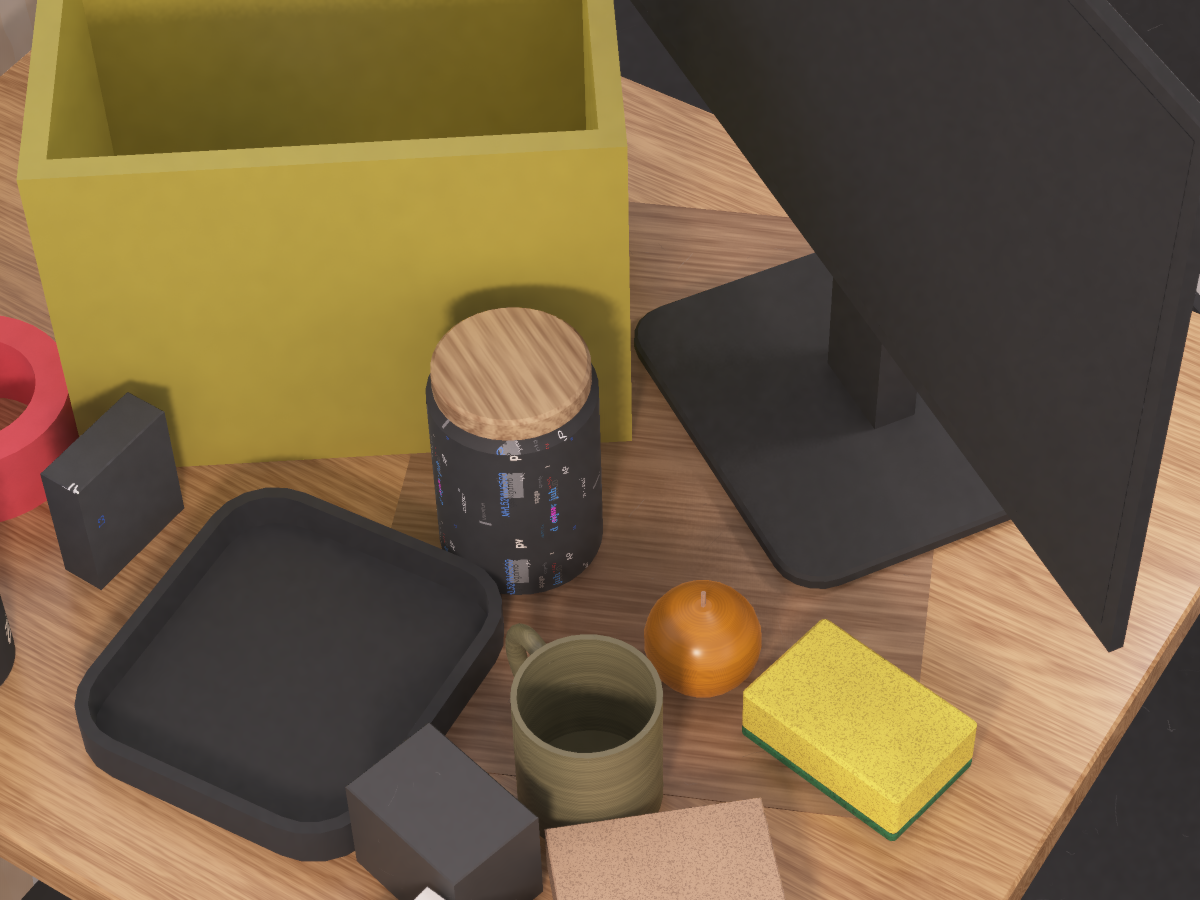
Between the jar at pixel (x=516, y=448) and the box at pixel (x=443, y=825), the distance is 20 cm.
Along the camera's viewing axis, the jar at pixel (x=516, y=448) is 137 cm out.
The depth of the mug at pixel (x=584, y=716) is 139 cm.
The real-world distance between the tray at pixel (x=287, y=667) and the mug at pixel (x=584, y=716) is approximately 16 cm.
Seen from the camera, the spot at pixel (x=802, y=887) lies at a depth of 134 cm.
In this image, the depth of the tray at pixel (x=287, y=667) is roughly 143 cm.
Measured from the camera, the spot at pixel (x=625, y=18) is 307 cm away.
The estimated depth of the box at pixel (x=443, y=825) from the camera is 129 cm.
